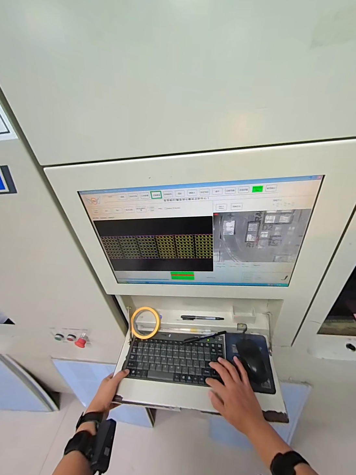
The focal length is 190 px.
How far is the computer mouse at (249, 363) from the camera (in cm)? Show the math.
Edges: (241, 338), (263, 383)
Physical span across the view ≈ 13.7 cm
Span in the image = √((263 - 241)² + (383 - 338)²) = 50 px
Distance = focal length · physical span / span in the image = 190 · 13.7 / 50 = 52.1 cm
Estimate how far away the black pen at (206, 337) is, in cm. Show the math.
Edges: (181, 342), (226, 332)
Physical span across the view ≈ 14.4 cm
Span in the image = √((226 - 181)² + (342 - 332)²) = 46 px
Distance = focal length · physical span / span in the image = 190 · 14.4 / 46 = 59.5 cm
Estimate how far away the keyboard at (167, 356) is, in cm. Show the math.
Edges: (127, 352), (224, 356)
Physical span across the view ≈ 29.2 cm
Span in the image = √((224 - 127)² + (356 - 352)²) = 97 px
Distance = focal length · physical span / span in the image = 190 · 29.2 / 97 = 57.2 cm
